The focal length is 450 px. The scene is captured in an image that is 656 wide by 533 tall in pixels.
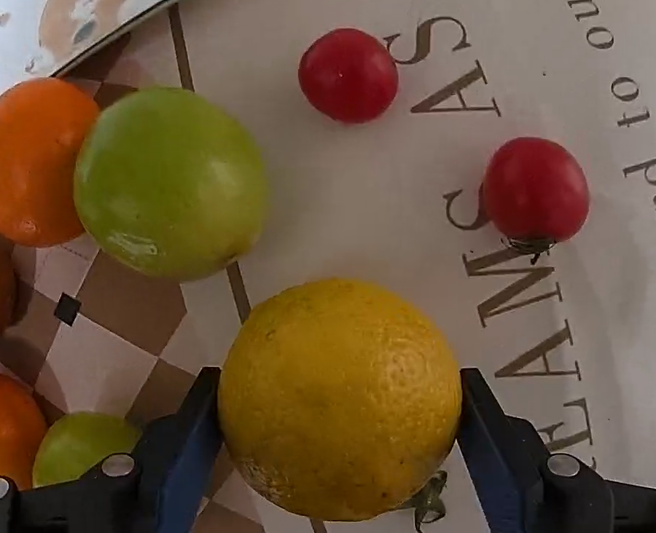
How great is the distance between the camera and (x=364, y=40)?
12.1 centimetres

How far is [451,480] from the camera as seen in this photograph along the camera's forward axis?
0.136 meters

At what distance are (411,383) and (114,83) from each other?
0.546ft

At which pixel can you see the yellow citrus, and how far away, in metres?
(340, 398), 0.089 metres

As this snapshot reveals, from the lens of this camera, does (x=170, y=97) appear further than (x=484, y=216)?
No

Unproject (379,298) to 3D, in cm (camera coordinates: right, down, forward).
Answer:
(1.2, 0.7, 10.5)

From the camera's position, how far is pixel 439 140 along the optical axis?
13.7 centimetres

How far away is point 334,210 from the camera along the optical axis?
0.477ft

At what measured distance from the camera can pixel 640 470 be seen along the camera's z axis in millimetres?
121

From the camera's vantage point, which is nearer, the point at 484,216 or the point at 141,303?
the point at 484,216

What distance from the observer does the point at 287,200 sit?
0.488ft

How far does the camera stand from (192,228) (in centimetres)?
11.0

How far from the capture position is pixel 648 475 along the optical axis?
4.73 inches

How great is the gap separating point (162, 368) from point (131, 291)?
0.032 m

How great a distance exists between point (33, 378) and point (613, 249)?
0.812 feet

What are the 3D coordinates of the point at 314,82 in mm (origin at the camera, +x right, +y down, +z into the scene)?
(-4, -54, 125)

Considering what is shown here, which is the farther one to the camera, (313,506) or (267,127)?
(267,127)

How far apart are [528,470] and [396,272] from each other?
0.263ft
